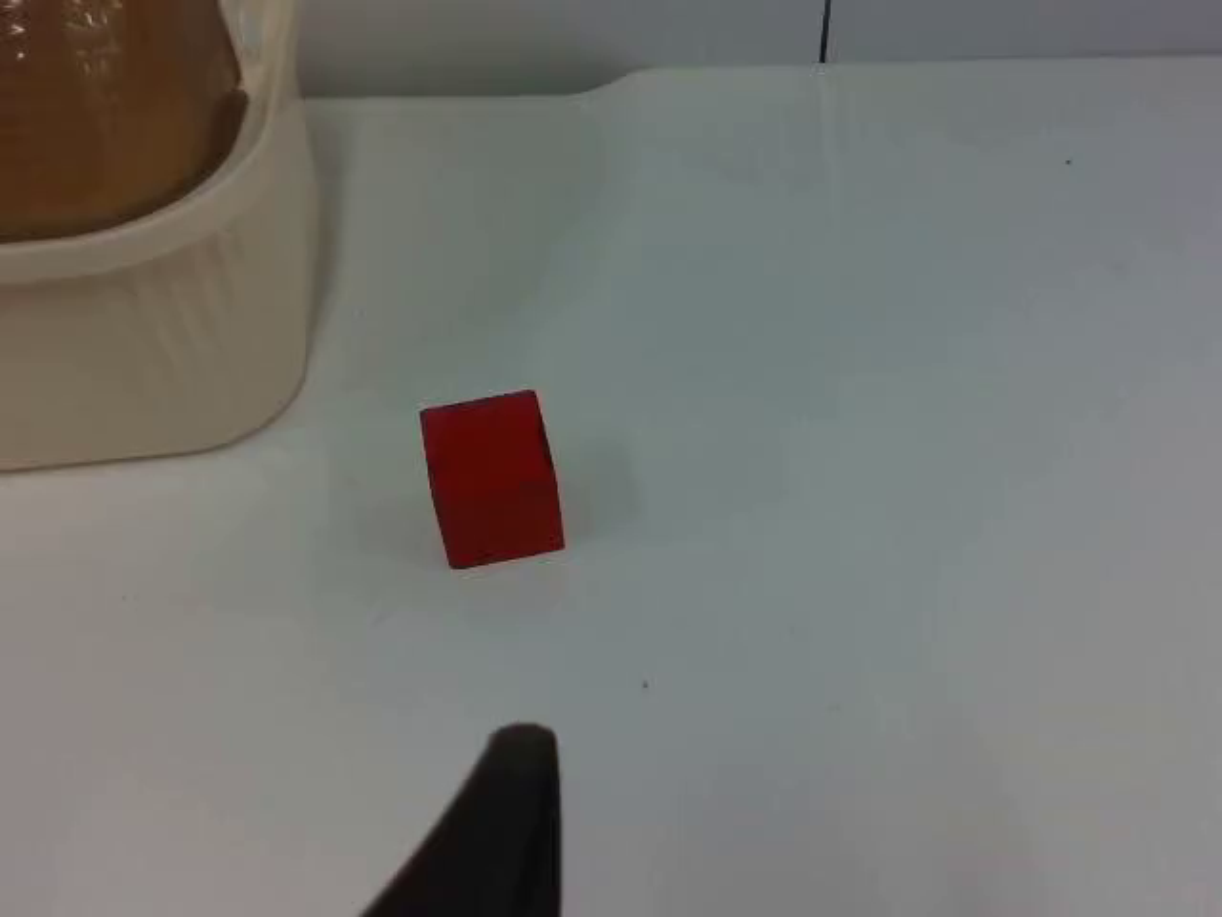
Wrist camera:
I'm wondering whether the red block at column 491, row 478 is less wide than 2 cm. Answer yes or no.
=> no
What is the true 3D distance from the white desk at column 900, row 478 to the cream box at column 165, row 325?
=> 31.3 cm
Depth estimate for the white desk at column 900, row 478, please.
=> 50.5 cm
